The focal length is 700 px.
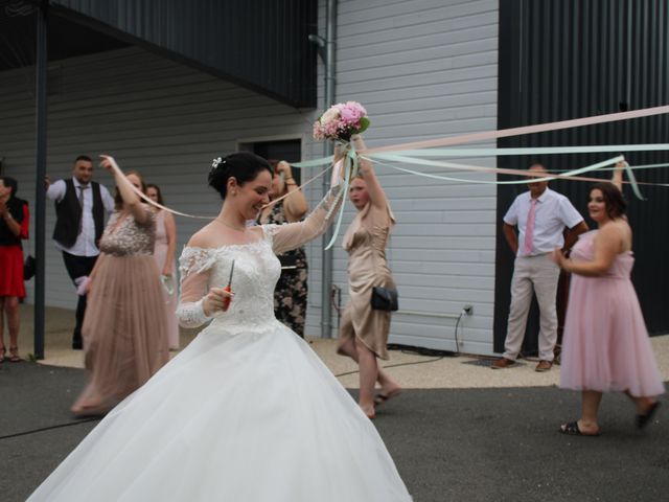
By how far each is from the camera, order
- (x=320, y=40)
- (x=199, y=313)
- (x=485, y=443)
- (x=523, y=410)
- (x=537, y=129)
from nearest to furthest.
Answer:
(x=199, y=313) → (x=537, y=129) → (x=485, y=443) → (x=523, y=410) → (x=320, y=40)

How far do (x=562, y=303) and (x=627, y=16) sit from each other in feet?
14.3

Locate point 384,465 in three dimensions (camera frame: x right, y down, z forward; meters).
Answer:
(0.20, 0.87, 2.81)

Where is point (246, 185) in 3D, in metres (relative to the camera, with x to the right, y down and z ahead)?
(-0.39, -0.29, 3.08)

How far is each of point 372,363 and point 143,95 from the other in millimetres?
7750

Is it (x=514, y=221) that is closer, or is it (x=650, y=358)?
(x=650, y=358)

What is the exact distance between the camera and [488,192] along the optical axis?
8148mm

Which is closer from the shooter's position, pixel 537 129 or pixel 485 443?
pixel 537 129

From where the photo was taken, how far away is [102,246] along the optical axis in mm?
5664

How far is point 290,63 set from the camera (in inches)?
366

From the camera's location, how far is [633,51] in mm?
9797

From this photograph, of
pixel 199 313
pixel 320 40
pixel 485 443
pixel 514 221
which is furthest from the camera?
pixel 320 40

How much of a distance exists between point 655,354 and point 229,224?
698cm

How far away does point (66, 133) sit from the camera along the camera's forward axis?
1256 cm

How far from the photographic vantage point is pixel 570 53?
336 inches

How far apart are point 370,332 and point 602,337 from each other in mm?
1642

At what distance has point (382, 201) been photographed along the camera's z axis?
5188 millimetres

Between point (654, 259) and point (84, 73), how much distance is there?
983cm

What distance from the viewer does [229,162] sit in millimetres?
3113

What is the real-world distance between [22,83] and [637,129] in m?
10.9

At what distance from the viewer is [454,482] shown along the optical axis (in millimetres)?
3920

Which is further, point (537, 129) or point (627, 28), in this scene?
point (627, 28)

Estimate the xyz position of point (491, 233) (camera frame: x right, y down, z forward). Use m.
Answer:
(1.84, -0.20, 8.14)
